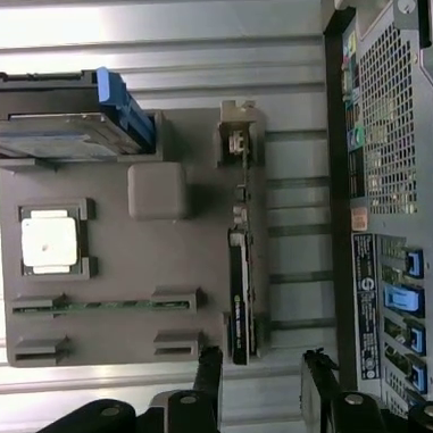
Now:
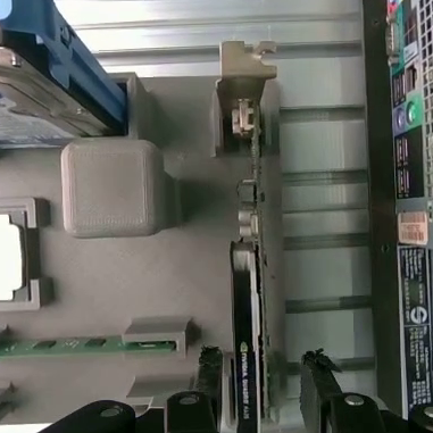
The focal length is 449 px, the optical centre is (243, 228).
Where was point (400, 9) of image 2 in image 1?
[350, 61]
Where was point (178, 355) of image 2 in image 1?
[191, 311]
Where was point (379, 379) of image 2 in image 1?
[338, 332]
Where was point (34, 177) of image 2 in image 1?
[85, 183]
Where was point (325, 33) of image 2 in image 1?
[299, 75]
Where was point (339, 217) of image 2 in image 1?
[309, 212]
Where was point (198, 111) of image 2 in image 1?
[204, 134]
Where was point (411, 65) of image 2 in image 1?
[357, 103]
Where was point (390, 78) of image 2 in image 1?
[345, 110]
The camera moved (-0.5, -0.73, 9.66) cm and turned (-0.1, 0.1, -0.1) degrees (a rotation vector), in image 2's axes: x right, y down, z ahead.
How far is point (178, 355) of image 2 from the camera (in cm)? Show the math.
In image 1: (191, 311)
Lens distortion: small
Corrected for the turn = (191, 311) rotated by (0.1, -0.1, 0.1) degrees = (190, 310)
Parallax in y = 310 - 355 = -45 px
Pixels from centre = 310 - 228 = 82 px
Depth = (focal length * move down - pixels from centre * move ahead) / parallax = (449 * (-0.73) - 82 * 9.66) / (-45) = (-327.77 - 792.12) / (-45) = -1119.89 / (-45) = 24.9 cm
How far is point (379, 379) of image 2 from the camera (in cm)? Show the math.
In image 1: (338, 332)
Lens distortion: small
Corrected for the turn = (338, 332) rotated by (0.1, -0.1, 0.1) degrees = (337, 331)
Parallax in y = 331 - 379 = -48 px
Pixels from centre = 331 - 228 = 103 px
Depth = (focal length * move down - pixels from centre * move ahead) / parallax = (449 * (-0.73) - 103 * 9.66) / (-48) = (-327.77 - 994.98) / (-48) = -1322.75 / (-48) = 27.6 cm
